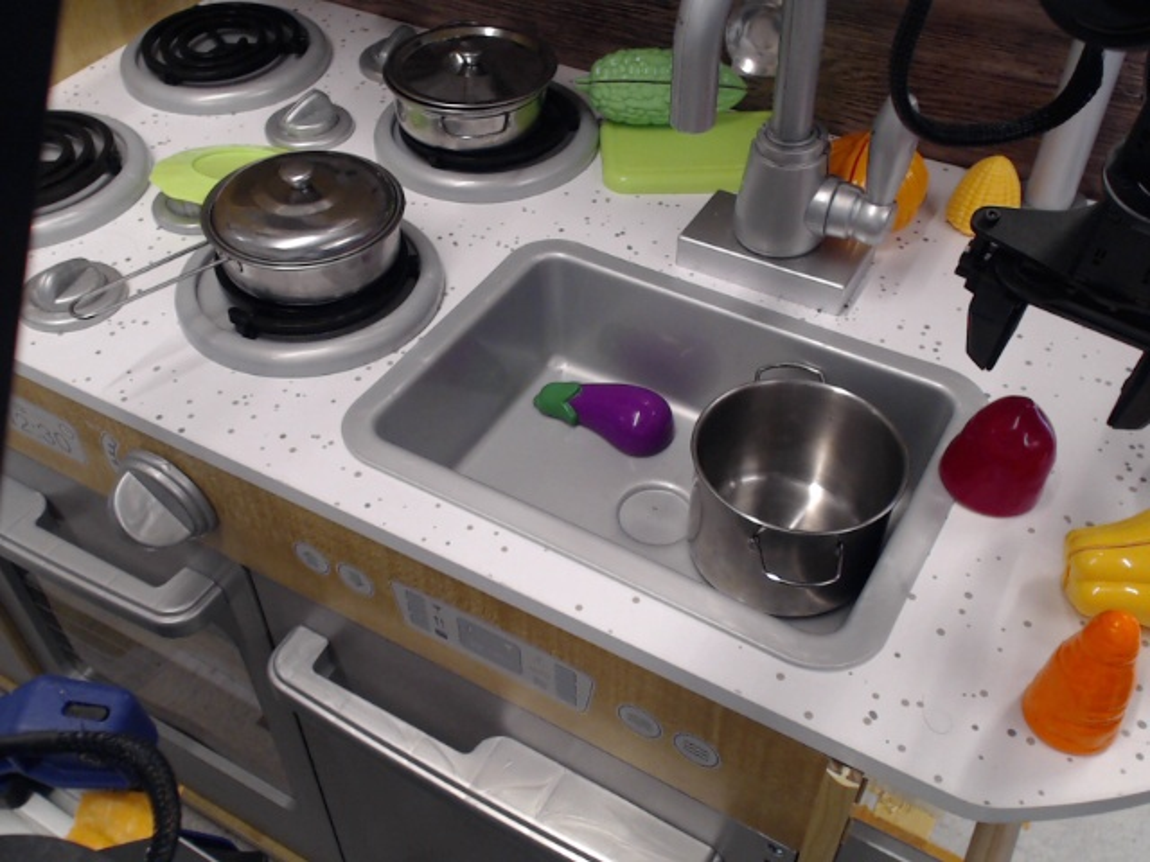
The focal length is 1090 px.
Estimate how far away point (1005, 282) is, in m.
0.39
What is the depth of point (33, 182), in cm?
11.8
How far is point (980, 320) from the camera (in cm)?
40.9
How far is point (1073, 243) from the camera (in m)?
0.38
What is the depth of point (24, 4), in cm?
10.7
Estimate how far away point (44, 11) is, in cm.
10.9
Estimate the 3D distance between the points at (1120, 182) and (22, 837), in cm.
35.3
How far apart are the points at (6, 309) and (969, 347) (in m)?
0.37
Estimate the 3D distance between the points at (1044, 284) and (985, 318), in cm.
2.4
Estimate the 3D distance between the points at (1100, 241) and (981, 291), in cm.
5.0
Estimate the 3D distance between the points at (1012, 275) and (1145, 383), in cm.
6.0
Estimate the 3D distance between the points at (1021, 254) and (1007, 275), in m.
0.01
